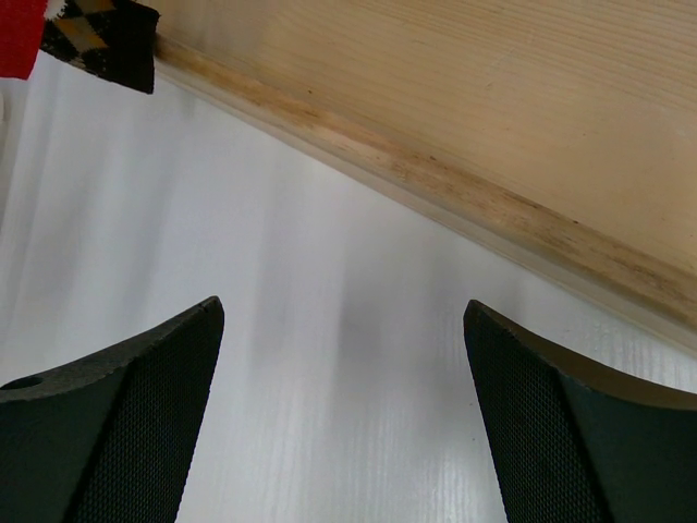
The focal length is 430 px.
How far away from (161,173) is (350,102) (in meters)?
0.151

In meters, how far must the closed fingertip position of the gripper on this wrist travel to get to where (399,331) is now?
0.083

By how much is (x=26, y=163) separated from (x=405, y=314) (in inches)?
14.50

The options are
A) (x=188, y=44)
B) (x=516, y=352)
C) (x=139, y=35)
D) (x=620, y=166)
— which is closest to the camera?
(x=516, y=352)

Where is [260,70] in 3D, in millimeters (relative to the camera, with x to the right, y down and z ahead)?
(-62, -131, 292)

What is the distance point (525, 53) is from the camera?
22.7 cm

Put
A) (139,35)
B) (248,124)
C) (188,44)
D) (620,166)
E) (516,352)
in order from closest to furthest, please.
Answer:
(516,352)
(620,166)
(139,35)
(248,124)
(188,44)

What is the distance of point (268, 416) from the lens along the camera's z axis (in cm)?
24.1

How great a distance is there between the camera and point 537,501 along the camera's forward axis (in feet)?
0.306

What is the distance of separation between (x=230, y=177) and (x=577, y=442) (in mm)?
260

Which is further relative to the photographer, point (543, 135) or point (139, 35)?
point (139, 35)

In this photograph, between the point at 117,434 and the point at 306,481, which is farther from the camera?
the point at 306,481

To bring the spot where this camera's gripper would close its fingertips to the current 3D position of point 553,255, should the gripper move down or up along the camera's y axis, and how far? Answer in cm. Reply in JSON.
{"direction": "up", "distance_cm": 2.0}

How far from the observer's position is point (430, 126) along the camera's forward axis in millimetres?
239

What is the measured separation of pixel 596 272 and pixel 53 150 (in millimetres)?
417

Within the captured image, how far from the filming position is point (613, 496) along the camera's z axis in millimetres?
69

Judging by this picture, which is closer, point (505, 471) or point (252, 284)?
point (505, 471)

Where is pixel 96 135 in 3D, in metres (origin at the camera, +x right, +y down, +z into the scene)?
(-0.210, -0.103, 0.349)

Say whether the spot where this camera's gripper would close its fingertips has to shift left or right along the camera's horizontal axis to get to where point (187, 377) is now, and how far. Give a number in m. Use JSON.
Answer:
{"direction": "left", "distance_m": 0.042}

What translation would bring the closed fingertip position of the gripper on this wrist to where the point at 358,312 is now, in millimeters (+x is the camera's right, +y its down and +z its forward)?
(8, 10, 86)

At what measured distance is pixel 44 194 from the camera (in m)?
0.357

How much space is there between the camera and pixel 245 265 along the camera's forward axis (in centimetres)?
26.8

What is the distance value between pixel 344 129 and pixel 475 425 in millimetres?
154

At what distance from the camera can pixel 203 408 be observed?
130 mm

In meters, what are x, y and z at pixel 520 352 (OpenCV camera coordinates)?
(0.041, 0.022, 0.102)

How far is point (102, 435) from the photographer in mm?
78

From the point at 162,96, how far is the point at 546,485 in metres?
0.351
